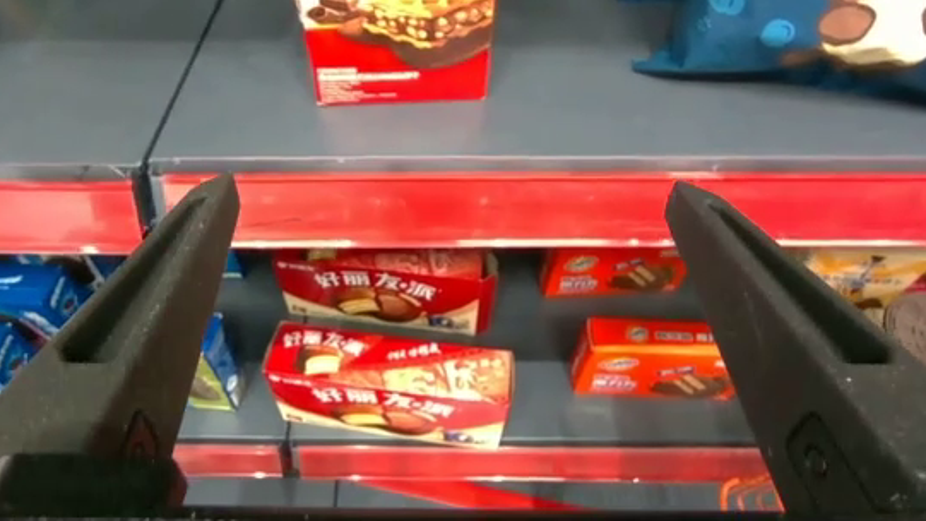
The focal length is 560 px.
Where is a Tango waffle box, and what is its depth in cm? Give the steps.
Pixel: (368, 383)
Opposite edges: (264, 369), (508, 401)
Span in the image = √((508 - 264)² + (401 - 369)²) = 246 px
True span ≈ 23.1 cm
Distance = focal length · true span / span in the image = 560 · 23.1 / 246 = 52.6 cm
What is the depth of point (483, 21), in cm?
28.4
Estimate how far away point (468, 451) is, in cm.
59.4
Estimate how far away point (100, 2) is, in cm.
39.6
